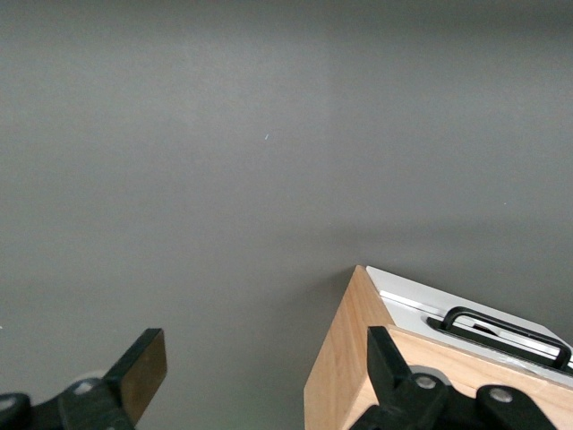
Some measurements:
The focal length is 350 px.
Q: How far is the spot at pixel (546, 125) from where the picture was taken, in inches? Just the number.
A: 21
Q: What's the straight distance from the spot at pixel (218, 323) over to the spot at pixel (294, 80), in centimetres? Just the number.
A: 42
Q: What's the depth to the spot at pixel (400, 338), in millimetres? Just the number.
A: 374
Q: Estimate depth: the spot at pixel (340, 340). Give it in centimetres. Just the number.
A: 52
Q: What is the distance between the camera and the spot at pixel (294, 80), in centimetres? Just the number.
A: 52
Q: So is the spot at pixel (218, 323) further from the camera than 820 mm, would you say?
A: nope
